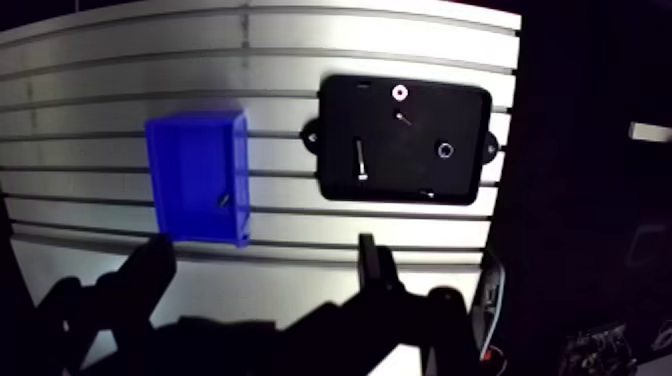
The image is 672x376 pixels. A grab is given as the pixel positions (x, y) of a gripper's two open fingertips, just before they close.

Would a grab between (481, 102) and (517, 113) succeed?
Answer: No

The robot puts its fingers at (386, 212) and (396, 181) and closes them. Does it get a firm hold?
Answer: Yes

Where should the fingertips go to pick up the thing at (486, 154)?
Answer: [[409, 93], [411, 70]]

